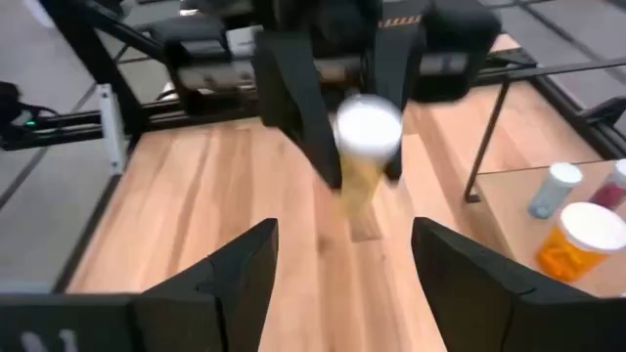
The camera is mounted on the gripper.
Looking at the yellow bottle @ (368, 122), how wide is it?

21 mm.

How much length does the yellow bottle @ (368, 122) have?
A: 50 mm B: 29 mm C: 10 mm D: 17 mm

A: 50 mm

The yellow bottle @ (368, 122) — depth?
A: 130 mm B: 64 mm

A: 130 mm

